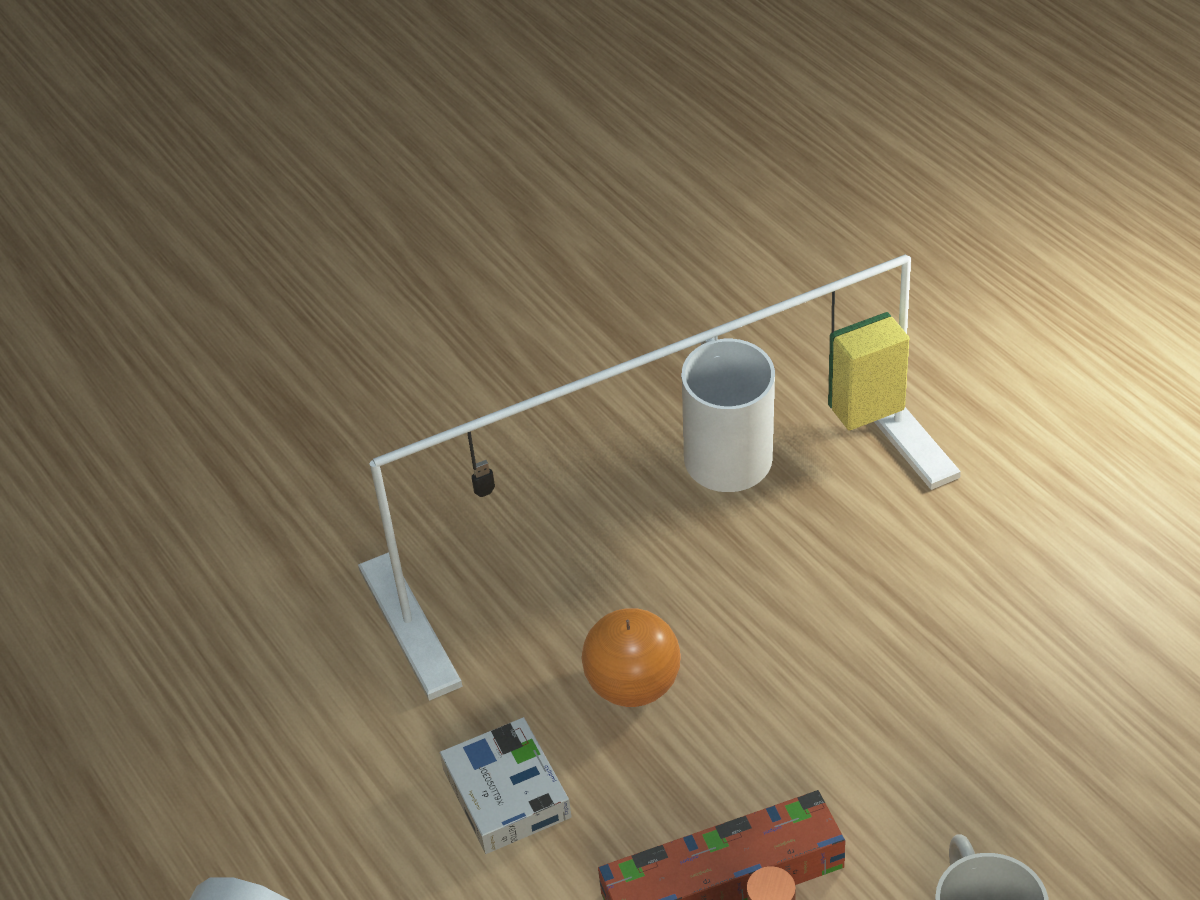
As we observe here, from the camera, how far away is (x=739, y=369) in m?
1.701

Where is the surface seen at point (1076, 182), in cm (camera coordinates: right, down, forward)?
(48.4, -27.2, 208.6)

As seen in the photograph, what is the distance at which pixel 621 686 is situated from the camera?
162.3 centimetres

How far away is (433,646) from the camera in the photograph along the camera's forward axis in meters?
1.710

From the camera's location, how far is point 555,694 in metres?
1.682

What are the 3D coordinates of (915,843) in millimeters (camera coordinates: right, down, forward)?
(240, 299, 1560)

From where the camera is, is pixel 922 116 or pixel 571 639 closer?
pixel 571 639

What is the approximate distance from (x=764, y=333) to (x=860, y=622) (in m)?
0.363

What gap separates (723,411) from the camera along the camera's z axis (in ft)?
5.359

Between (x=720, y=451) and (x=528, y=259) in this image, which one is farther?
(x=528, y=259)

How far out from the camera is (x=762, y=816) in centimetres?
154.1

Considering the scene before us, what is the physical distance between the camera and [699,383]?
1.704 metres

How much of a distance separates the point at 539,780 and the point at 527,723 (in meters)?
0.056

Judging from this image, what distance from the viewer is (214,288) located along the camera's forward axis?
2064 mm

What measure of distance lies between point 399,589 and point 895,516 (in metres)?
0.437

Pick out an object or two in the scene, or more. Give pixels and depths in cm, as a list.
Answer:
- sponge (868, 370): 173.1 cm

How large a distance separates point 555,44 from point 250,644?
882 millimetres
